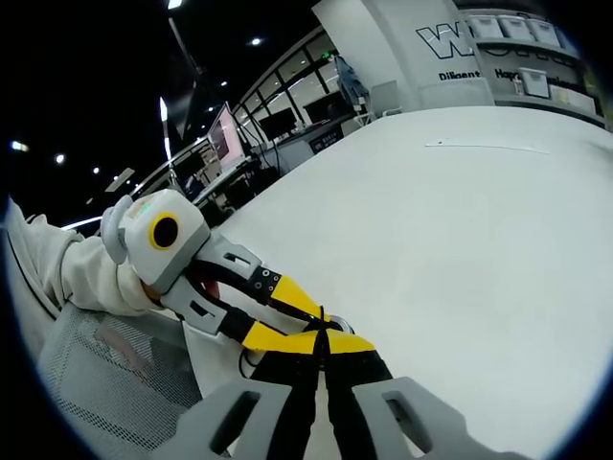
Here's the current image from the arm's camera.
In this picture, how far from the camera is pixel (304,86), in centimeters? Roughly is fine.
Estimated at 313 centimeters.
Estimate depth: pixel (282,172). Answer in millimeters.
Somewhere near 2574 millimeters.
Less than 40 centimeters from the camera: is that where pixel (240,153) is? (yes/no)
no
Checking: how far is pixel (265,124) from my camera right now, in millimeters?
That's 2357 millimeters.
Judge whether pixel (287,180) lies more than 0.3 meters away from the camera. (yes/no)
yes
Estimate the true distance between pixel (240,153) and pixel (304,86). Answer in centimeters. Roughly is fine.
My estimate is 354 centimeters.
